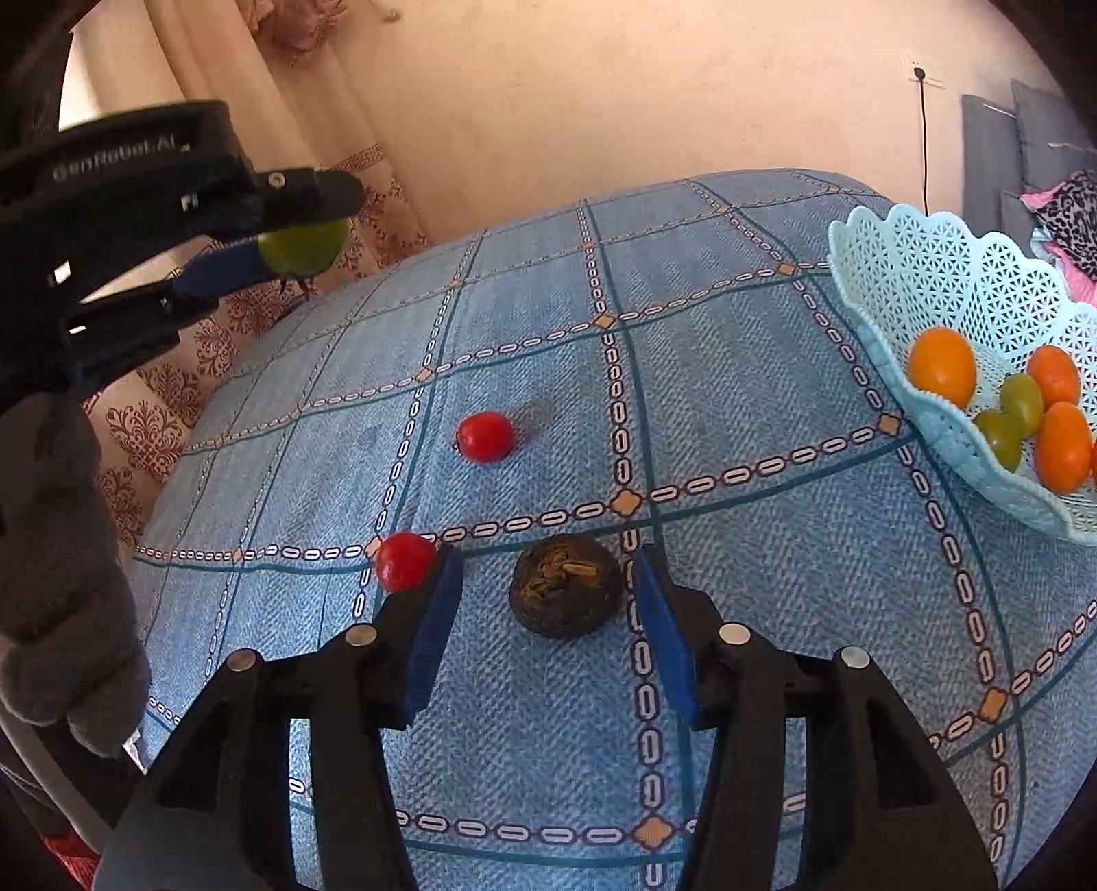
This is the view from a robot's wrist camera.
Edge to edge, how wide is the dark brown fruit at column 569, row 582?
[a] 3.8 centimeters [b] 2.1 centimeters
a
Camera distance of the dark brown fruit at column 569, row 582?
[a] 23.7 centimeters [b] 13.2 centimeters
b
